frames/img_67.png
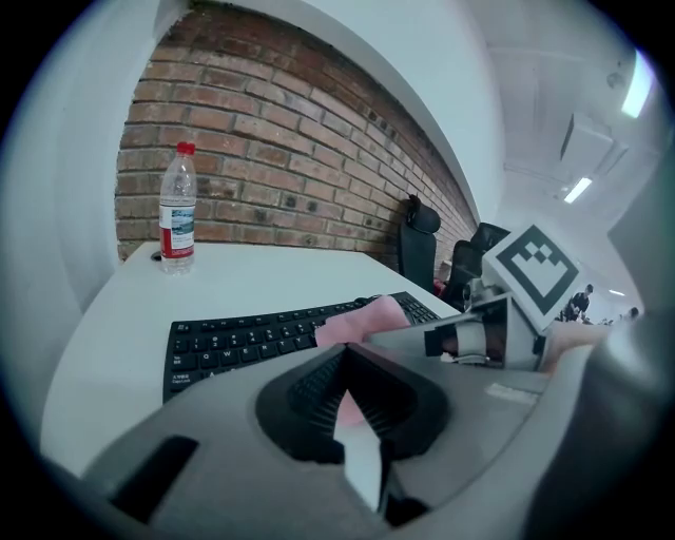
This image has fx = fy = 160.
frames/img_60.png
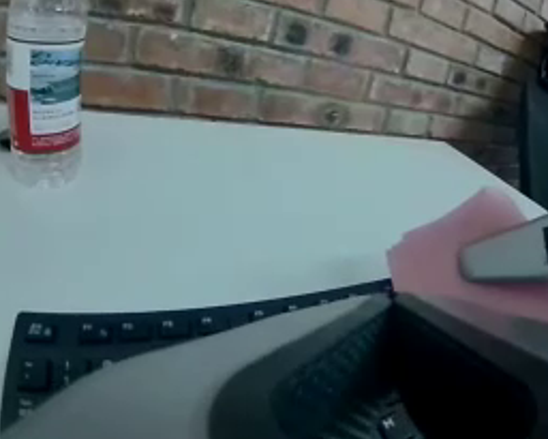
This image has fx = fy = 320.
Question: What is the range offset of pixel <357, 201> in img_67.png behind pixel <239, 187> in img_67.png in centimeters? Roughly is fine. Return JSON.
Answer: {"result_cm": 25}

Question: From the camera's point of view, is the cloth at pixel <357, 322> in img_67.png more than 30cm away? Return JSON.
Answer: {"result": false}

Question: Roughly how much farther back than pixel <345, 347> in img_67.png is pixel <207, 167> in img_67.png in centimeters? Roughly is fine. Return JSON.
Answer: {"result_cm": 19}

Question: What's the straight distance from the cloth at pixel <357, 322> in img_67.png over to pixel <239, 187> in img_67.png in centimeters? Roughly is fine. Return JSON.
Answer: {"result_cm": 45}

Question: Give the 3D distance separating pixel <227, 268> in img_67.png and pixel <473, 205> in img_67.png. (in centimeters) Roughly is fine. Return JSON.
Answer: {"result_cm": 196}

